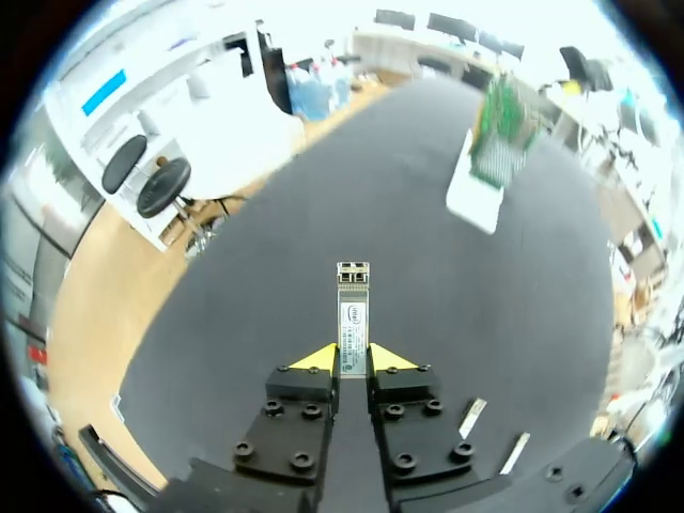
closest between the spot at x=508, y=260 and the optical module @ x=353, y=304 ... the optical module @ x=353, y=304
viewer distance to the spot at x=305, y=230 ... 25.3 cm
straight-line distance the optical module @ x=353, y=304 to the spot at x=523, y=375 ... 24.1 cm
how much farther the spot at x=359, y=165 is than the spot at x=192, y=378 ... 13.6 cm
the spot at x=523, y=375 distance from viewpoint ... 18.0 cm
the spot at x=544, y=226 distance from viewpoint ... 27.7 cm
